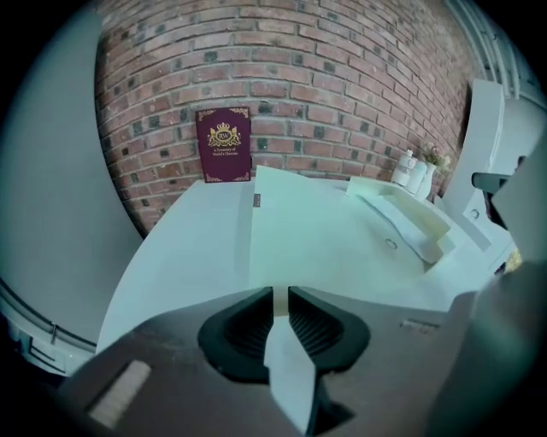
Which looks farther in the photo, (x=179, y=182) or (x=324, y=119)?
(x=179, y=182)

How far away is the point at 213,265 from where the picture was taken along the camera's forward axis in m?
0.17

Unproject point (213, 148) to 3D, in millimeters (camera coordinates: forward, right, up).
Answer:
(321, -187, 213)

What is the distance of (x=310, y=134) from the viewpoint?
38.0 centimetres

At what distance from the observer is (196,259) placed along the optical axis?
0.17 meters

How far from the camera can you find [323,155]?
0.43 meters

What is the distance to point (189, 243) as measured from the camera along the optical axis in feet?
0.64

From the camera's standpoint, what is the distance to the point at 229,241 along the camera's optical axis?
8.29 inches

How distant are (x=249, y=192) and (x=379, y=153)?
58.1 cm

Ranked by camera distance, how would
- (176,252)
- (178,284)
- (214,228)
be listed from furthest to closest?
1. (214,228)
2. (176,252)
3. (178,284)

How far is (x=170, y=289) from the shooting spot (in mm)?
133

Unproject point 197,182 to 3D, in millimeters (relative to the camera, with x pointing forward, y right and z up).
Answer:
(387, -275, 136)

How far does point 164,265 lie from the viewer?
156 mm

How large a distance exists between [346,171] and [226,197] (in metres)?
0.48

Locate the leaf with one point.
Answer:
[435, 157]

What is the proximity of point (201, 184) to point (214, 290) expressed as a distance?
0.35 meters

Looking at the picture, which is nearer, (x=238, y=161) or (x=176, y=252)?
(x=176, y=252)

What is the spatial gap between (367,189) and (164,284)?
1.800 ft
